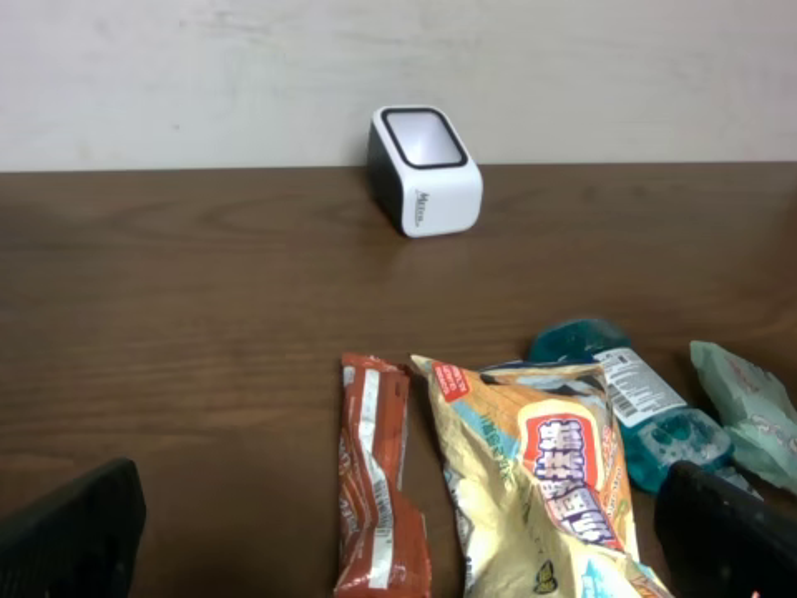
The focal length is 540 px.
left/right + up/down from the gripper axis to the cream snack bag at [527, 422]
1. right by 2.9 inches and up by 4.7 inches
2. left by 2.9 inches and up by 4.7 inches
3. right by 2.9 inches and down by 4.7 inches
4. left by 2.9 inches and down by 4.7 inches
3
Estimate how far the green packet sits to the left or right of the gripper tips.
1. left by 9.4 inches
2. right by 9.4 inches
2
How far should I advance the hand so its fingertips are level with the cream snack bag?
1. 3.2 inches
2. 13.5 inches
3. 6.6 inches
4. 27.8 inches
3
